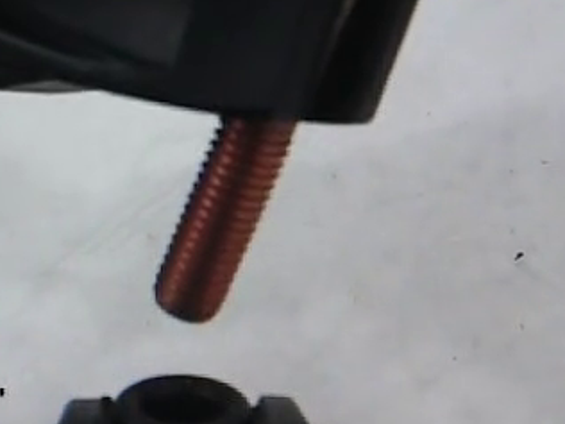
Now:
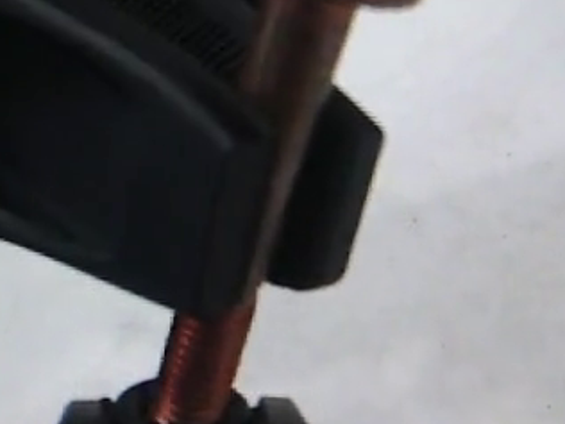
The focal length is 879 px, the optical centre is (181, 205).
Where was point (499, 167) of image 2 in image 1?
[420, 127]
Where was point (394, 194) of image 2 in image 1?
[317, 150]
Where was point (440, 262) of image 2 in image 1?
[359, 217]
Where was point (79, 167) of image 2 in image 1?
moved
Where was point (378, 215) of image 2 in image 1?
[300, 170]
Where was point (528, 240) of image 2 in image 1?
[444, 199]
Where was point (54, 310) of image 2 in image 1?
out of view
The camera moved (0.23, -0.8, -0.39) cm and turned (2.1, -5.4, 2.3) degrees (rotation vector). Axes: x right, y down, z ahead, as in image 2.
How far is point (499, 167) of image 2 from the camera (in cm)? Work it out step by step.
Match in image 1: (420, 127)
Lens distortion: small
Without the rotation = (420, 127) rotated by (-2.1, 5.4, -2.3) degrees = (508, 146)
Disparity in y = 146 − 167 = -21 px
Pixels from centre = 146 − 205 = -59 px
Depth = (focal length × move down − pixels from centre × move ahead) / disparity = (879 × (-0.8) − (-59) × (-0.39)) / (-21) = (-703.2 − 23.01) / (-21) = -726.21 / (-21) = 34.6 cm
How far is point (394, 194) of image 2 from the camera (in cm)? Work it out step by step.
Match in image 1: (317, 150)
Lens distortion: small
Without the rotation = (317, 150) rotated by (-2.1, 5.4, -2.3) degrees = (401, 174)
Disparity in y = 174 − 194 = -20 px
Pixels from centre = 174 − 205 = -31 px
Depth = (focal length × move down − pixels from centre × move ahead) / disparity = (879 × (-0.8) − (-31) × (-0.39)) / (-20) = (-703.2 − 12.09) / (-20) = -715.29 / (-20) = 35.8 cm
